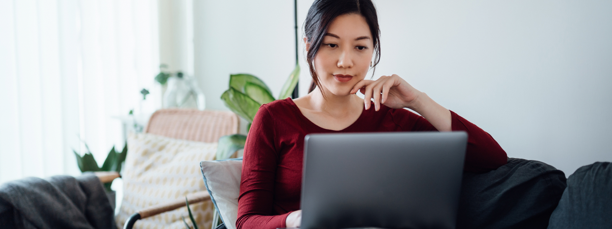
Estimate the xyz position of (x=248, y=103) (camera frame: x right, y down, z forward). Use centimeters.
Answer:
(-25, -5, 147)

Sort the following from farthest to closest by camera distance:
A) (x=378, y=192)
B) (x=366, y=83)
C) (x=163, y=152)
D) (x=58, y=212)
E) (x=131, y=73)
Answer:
(x=131, y=73)
(x=163, y=152)
(x=58, y=212)
(x=366, y=83)
(x=378, y=192)

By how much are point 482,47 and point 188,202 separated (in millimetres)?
1184

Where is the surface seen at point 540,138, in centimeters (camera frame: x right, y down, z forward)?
(72, 7, 105)

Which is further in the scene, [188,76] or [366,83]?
[188,76]

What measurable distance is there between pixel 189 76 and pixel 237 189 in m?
1.63

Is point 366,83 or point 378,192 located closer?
point 378,192

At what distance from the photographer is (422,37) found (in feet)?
4.19

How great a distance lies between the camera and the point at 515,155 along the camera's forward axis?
3.66ft

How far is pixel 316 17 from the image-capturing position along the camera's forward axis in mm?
999

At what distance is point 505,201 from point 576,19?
0.55m

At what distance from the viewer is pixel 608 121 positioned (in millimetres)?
928

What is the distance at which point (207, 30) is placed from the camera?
2.58 m

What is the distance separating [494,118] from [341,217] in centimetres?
81

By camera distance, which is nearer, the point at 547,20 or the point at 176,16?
the point at 547,20

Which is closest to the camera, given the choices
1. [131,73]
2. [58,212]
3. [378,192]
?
[378,192]

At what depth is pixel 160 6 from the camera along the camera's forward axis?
8.20ft

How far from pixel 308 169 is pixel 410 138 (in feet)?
0.60

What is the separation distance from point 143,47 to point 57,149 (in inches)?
33.3

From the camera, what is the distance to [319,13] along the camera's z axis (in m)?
0.98

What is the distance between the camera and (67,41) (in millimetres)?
2014

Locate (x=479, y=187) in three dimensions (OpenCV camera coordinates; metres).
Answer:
(0.48, 0.20, 0.94)

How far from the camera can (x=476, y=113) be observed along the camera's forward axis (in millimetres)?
1181
